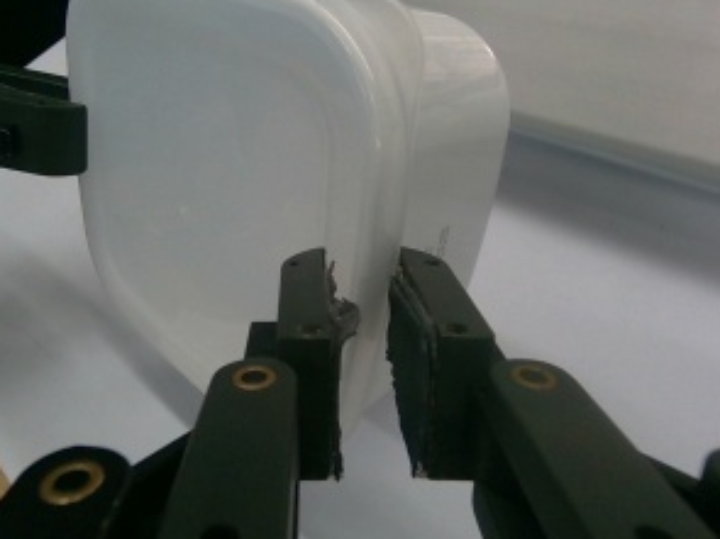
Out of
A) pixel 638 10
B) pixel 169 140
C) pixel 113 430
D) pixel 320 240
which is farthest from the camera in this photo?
pixel 638 10

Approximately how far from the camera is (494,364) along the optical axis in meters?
0.075

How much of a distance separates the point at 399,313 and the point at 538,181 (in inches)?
6.74

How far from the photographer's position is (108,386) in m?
0.231

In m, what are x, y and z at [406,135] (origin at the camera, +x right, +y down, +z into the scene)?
(0.008, -0.025, 0.098)

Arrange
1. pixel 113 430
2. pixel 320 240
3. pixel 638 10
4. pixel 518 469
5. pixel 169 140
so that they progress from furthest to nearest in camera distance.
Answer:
pixel 638 10
pixel 113 430
pixel 169 140
pixel 320 240
pixel 518 469

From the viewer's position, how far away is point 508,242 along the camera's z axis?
0.746 feet

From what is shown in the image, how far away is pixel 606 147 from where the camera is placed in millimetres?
231

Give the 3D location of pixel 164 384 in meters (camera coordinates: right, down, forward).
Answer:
(-0.085, 0.050, 0.225)

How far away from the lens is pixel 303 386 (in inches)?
2.94

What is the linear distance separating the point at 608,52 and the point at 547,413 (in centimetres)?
24.4

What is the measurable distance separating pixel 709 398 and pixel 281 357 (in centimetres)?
16.3

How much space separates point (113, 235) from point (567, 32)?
234 mm

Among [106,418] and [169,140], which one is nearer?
[169,140]

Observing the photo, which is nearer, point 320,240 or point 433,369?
point 433,369

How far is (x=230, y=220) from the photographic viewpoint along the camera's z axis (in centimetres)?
14.9

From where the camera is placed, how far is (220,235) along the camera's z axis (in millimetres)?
155

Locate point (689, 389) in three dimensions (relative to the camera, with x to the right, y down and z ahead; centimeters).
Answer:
(10.7, 3.9, 18.2)

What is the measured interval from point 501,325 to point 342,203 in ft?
0.401

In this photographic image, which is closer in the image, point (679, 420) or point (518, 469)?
point (518, 469)

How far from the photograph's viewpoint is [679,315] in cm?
19.6

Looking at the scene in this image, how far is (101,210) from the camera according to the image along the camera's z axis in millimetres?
183

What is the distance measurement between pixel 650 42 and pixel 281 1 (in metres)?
0.221
